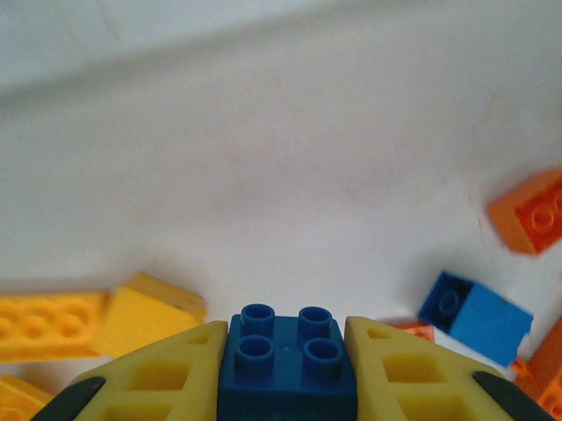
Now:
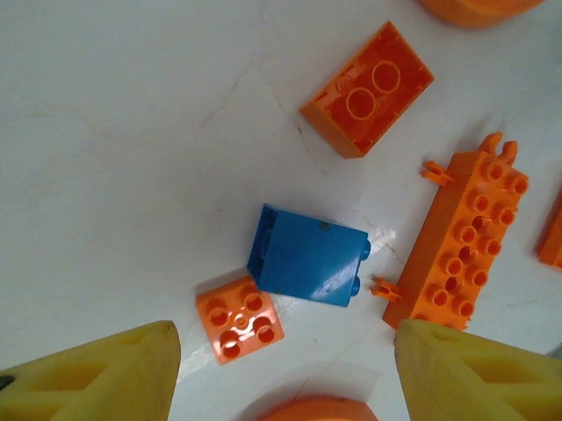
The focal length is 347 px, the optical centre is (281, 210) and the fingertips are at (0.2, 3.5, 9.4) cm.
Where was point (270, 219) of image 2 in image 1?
[449, 284]
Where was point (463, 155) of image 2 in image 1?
out of view
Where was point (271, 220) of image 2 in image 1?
[454, 286]
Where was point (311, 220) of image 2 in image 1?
[496, 296]
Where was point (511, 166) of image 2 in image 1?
out of view
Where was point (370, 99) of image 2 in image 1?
[548, 217]
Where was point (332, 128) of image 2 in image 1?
[517, 230]
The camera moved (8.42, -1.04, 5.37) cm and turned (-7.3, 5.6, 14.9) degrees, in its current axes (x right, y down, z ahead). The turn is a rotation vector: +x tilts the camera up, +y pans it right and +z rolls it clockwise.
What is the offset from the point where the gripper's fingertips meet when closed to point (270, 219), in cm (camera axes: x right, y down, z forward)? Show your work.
In image 1: (449, 284)
Lens distortion: small
With the camera's turn undone = (449, 284) rotated by (7.3, -5.6, -14.9) degrees = (415, 198)
Parallax in x = 415 − 270 = 145 px
Pixels from centre = 415 − 281 = 134 px
Depth = (focal length × move right − pixels from centre × move ahead) / parallax = (347 × 8.42 − 134 × 5.37) / 145 = (2921.74 − 719.58) / 145 = 2202.16 / 145 = 15.2 cm
Right of the camera = (x − centre x) × depth / focal length = (270 − 281) × 15.2 / 347 = -0.5 cm
Down from the camera = (y − centre y) × depth / focal length = (219 − 210) × 15.2 / 347 = 0.4 cm
Offset = (right, down, depth) − fingertips = (-0.5, 0.4, 15.2) − (0.2, 3.5, 9.4) = (-0.7, -3.1, 5.8) cm
Would closing now pinch that exact spot? no
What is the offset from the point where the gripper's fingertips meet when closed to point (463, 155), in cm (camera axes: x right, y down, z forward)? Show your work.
In image 1: out of view, so can't triangulate
Depth ≈ 17.1 cm
Right of the camera = (x − centre x) × depth / focal length = (463 − 281) × 17.1 / 347 = 9.0 cm
Down from the camera = (y − centre y) × depth / focal length = (155 − 210) × 17.1 / 347 = -2.7 cm
Offset = (right, down, depth) − fingertips = (9.0, -2.7, 17.1) − (0.2, 3.5, 9.4) = (8.8, -6.2, 7.7) cm
Would closing now pinch that exact spot? no
